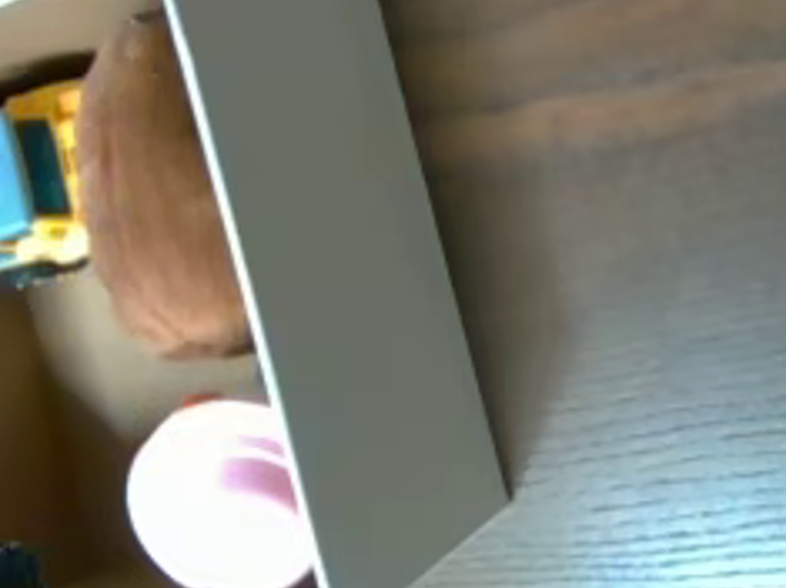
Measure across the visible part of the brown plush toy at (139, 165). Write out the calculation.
True size ≈ 9.2 cm
Endpoints: (108, 42), (187, 356)
Size in pixels = √((187 - 108)² + (356 - 42)²) = 324 px
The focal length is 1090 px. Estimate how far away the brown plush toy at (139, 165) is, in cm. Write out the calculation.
Distance = focal length · true size / size in pixels = 1090 · 9.2 / 324 = 31.0 cm
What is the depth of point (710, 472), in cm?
33.4
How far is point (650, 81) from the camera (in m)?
0.328
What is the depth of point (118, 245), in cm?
29.5
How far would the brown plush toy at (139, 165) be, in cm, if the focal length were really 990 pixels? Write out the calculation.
Distance = focal length · true size / size in pixels = 990 · 9.2 / 324 = 28.1 cm
